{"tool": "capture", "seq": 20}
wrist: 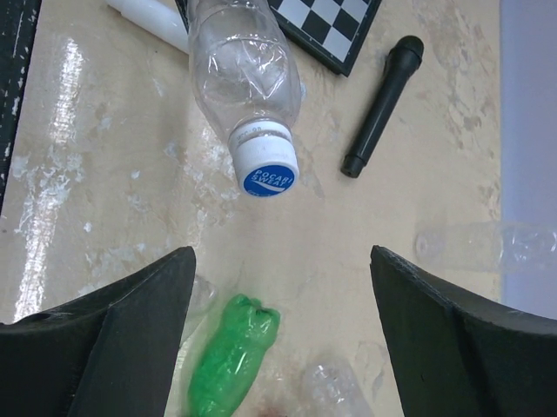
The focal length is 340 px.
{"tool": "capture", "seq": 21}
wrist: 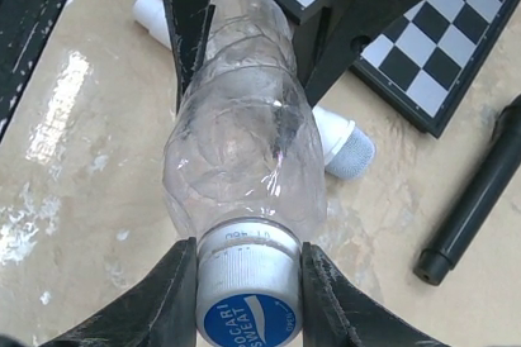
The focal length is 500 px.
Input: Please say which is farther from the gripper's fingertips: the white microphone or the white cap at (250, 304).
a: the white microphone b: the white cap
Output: a
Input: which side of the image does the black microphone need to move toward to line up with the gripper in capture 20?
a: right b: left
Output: b
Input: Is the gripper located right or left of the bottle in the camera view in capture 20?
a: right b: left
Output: a
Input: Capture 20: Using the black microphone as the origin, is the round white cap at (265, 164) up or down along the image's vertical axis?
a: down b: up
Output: a
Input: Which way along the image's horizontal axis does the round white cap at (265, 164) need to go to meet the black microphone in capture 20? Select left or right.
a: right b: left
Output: a
